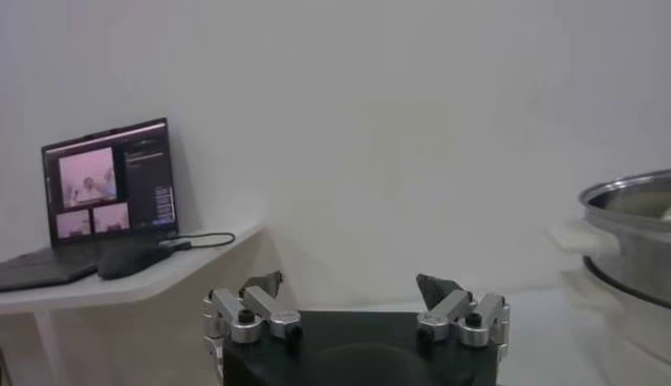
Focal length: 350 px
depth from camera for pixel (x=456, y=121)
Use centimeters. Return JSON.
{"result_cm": 63.6}
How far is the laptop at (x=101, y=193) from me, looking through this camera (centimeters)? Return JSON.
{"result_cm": 79.8}
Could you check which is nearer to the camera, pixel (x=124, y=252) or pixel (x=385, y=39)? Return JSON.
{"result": "pixel (x=124, y=252)"}
